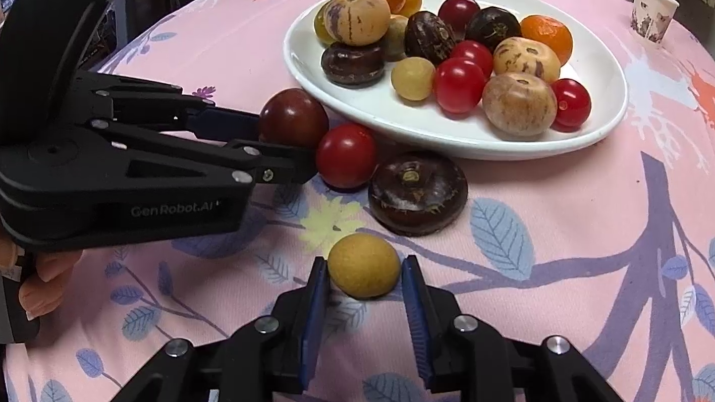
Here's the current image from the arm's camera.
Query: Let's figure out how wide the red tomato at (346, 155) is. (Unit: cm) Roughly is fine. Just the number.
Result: 3
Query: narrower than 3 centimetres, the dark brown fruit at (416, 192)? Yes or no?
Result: No.
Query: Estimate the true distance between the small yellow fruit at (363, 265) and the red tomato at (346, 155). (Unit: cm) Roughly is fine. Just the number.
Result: 5
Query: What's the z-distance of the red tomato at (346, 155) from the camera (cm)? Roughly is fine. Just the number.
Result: 14
